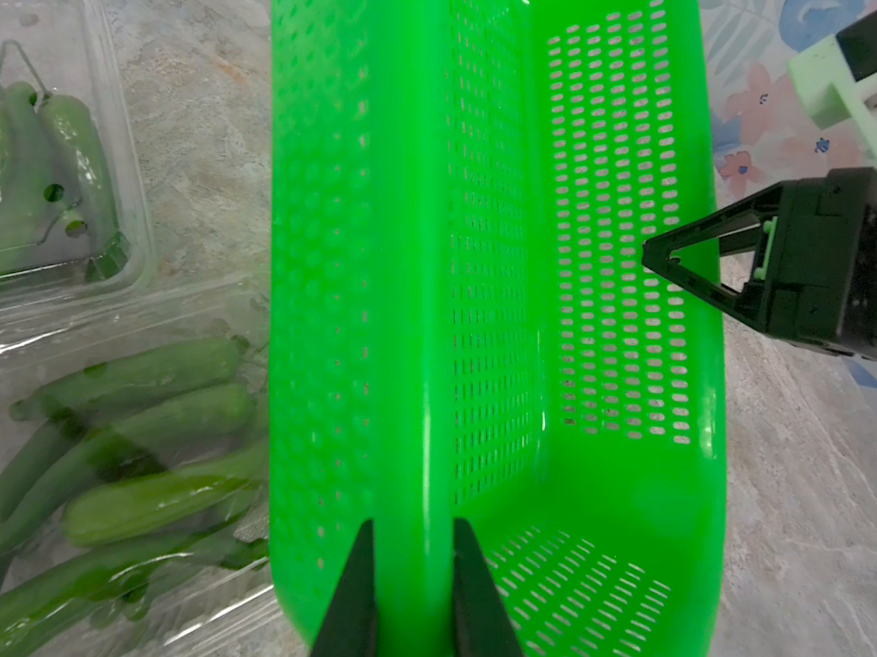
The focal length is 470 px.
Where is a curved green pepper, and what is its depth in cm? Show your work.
Pixel: (143, 378)
Edges: (10, 414), (245, 350)
Size in the image = √((245 − 10)² + (414 − 350)²) = 244 px
Actual size ≈ 11.2 cm
Distance from the camera = focal length × actual size / size in the image = 470 × 11.2 / 244 = 21.6 cm
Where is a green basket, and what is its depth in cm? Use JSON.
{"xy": [498, 383], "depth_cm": 26.1}
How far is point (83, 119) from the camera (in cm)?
23.6
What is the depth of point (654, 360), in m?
0.266
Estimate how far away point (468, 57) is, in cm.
25.4
